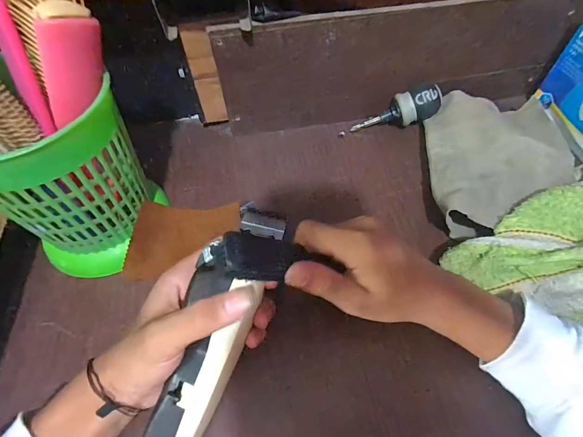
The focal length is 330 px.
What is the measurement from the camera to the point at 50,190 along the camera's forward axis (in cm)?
22.4

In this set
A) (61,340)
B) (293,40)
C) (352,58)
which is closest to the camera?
(61,340)

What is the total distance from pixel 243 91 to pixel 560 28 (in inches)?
14.31

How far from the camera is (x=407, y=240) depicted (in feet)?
1.065

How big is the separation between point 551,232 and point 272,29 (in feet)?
1.014

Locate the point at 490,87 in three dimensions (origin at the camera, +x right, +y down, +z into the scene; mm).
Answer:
(256, -168, 413)

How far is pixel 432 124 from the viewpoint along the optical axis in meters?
0.378

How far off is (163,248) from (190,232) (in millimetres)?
28

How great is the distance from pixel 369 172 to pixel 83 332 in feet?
1.037

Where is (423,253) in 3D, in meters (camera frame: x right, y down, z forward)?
(0.129, 0.034, 0.315)

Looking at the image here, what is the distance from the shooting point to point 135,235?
0.304 meters

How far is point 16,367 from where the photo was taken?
0.265 m

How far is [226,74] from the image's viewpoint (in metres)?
0.342

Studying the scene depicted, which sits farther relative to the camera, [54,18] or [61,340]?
[61,340]

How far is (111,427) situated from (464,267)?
284mm

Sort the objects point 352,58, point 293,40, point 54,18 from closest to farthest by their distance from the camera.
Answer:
point 54,18
point 293,40
point 352,58

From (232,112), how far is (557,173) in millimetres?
348

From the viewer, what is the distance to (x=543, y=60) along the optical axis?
38.8 centimetres

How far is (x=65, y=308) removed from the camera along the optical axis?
29.2 centimetres

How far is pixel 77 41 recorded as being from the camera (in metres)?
0.205

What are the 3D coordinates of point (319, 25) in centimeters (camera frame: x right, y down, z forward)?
(2.7, -18.7, 31.5)

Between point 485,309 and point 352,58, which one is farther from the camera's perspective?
point 352,58

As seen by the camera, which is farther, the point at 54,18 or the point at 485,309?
the point at 485,309
